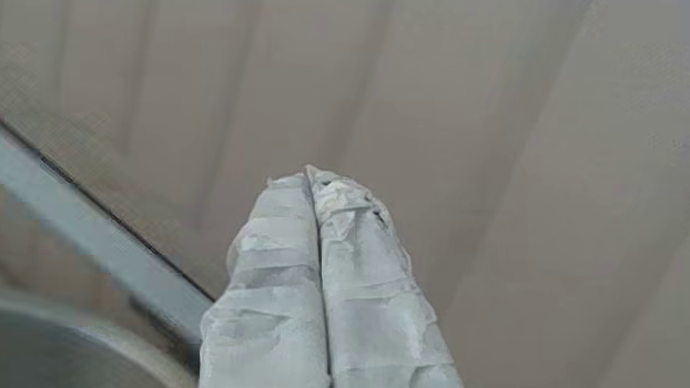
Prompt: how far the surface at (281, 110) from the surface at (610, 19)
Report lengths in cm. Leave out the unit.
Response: 16.1

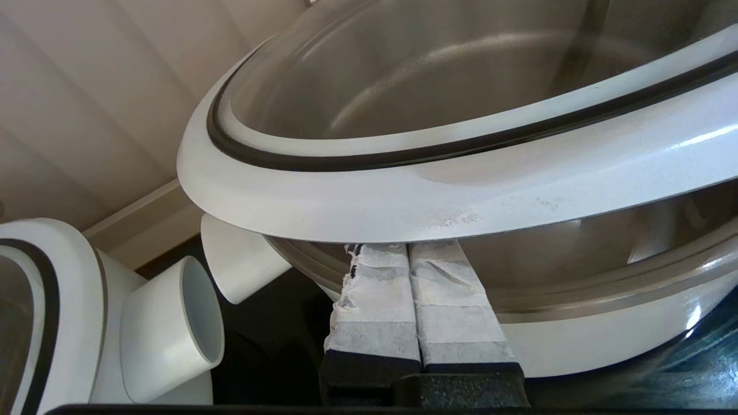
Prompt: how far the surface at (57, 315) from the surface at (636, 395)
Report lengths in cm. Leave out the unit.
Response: 32.5

